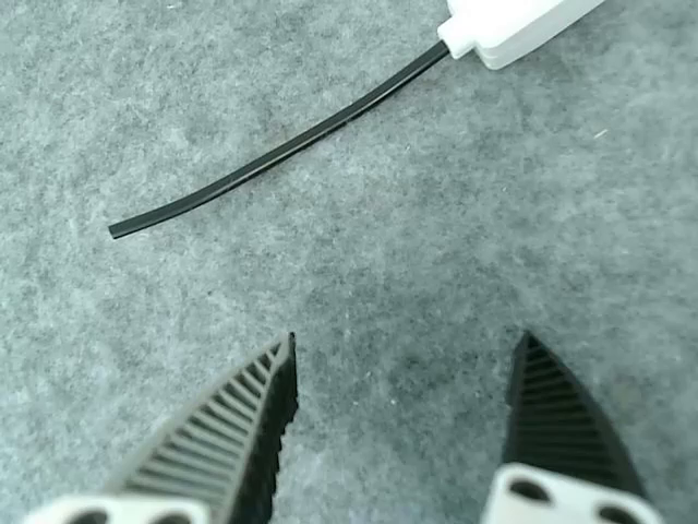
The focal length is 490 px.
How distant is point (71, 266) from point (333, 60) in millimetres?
123

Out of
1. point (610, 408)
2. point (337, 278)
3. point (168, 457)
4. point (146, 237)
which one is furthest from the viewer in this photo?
point (146, 237)

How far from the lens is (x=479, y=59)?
0.533ft

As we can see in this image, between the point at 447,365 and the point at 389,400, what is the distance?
0.020 m

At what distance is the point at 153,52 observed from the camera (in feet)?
0.655

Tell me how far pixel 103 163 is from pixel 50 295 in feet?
0.177

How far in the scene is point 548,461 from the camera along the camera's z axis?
0.273 ft

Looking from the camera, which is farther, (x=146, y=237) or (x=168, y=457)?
(x=146, y=237)

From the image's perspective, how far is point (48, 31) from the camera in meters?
0.219

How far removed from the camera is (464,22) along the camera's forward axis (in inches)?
5.90

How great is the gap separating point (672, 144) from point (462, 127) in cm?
5.9

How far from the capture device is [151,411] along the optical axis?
164mm

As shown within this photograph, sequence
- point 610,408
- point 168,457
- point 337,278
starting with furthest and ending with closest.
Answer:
point 337,278, point 610,408, point 168,457

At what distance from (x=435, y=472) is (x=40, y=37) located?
0.241 meters

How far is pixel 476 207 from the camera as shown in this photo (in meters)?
0.151

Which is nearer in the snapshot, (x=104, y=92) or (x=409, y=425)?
(x=409, y=425)

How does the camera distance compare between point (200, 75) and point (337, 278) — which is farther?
point (200, 75)

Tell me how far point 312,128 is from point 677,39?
11.6 centimetres

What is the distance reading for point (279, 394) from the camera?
0.107 metres

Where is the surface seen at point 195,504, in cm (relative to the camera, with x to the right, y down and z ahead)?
(-2.3, 3.7, 7.5)

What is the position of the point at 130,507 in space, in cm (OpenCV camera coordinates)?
(-3.2, 3.6, 7.4)

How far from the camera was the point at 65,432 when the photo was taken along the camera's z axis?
0.560 feet

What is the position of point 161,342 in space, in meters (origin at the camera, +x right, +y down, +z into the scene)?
(-0.063, 0.027, 0.169)
